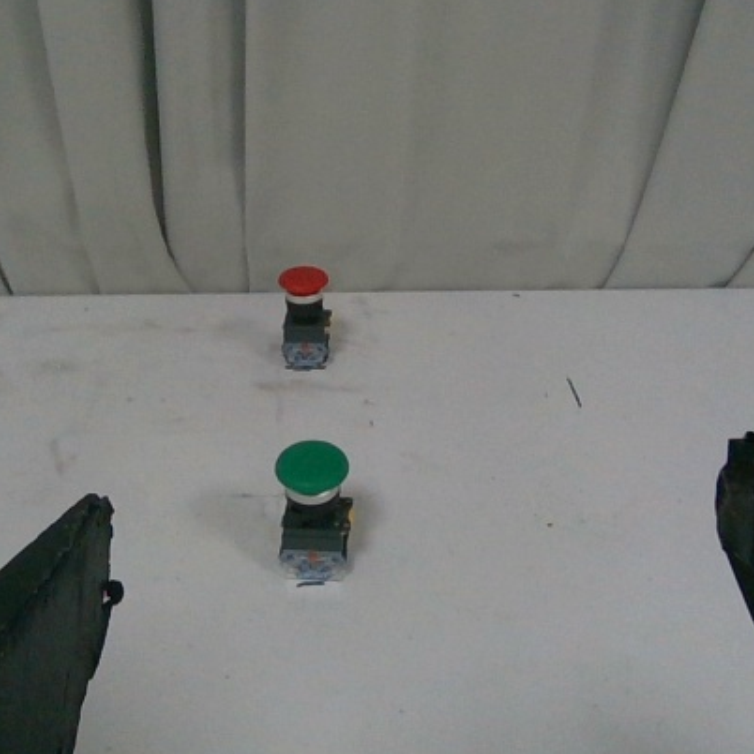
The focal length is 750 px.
Question: Please give the three-axis offset from the jaws to the green-capped button at (316, 509).
Answer: Left: 14 mm; down: 204 mm; forward: 213 mm.

